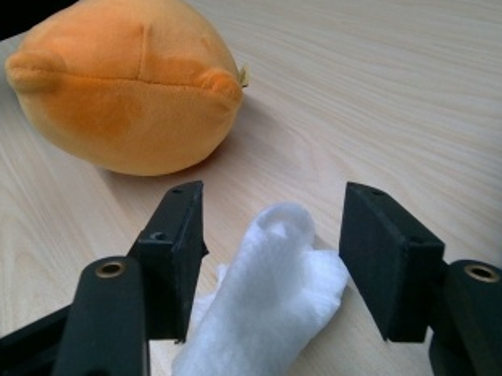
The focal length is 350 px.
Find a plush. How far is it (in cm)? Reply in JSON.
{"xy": [126, 78], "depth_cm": 17.1}
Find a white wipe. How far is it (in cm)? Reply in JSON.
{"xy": [273, 304], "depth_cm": 14.5}
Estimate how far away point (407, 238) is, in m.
0.071
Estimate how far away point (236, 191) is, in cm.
21.7
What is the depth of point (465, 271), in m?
0.066
